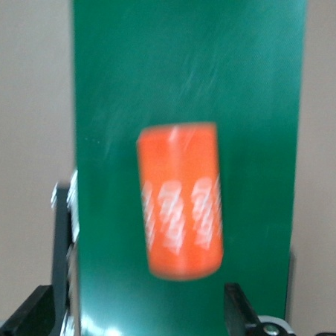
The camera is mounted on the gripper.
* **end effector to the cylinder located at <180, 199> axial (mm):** 8
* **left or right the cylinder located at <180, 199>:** right
